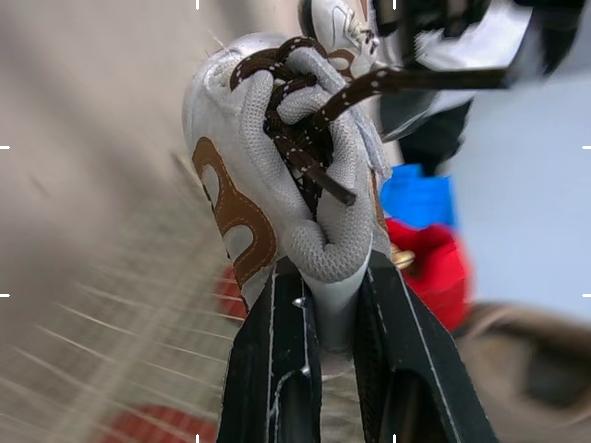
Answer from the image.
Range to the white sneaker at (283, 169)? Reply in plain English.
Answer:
In this image, the depth of the white sneaker at (283, 169) is roughly 0.087 metres.
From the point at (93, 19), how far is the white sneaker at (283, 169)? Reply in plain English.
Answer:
Between the point at (93, 19) and the white sneaker at (283, 169), the distance is 0.223 metres.
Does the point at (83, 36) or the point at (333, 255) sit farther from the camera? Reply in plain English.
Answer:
Between the point at (333, 255) and the point at (83, 36), the one that lies farther from the camera is the point at (83, 36).
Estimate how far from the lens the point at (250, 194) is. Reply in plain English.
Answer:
The camera is separated from the point at (250, 194) by 0.097 metres.
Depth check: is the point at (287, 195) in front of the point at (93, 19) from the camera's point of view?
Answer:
Yes.
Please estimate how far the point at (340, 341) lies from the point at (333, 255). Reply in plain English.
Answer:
The vector from the point at (340, 341) to the point at (333, 255) has a length of 0.022 metres.
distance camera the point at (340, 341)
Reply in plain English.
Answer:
The point at (340, 341) is at a depth of 0.078 metres.
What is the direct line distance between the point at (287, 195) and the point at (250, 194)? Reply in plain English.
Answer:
The vector from the point at (287, 195) to the point at (250, 194) has a length of 0.016 metres.
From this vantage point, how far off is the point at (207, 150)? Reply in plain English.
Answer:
The range from the camera to the point at (207, 150) is 0.121 metres.
